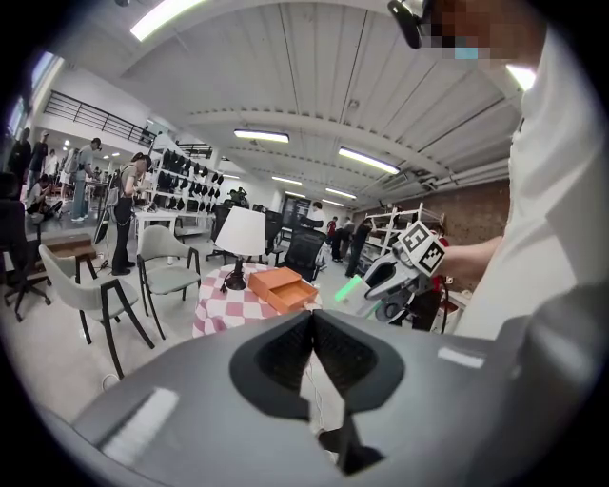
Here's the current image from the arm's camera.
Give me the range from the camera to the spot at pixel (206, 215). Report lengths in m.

It's 3.43 m away.

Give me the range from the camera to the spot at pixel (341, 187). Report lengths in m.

It's 4.93 m away.

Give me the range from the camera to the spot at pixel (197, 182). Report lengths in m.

It's 2.77 m away.

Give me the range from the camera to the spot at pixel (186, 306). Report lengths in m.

It's 1.14 m away.

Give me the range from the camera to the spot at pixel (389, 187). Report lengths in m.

It's 3.42 m away.

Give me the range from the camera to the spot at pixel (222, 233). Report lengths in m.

It's 0.52 m away.

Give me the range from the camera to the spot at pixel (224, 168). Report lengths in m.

It's about 4.56 m away.

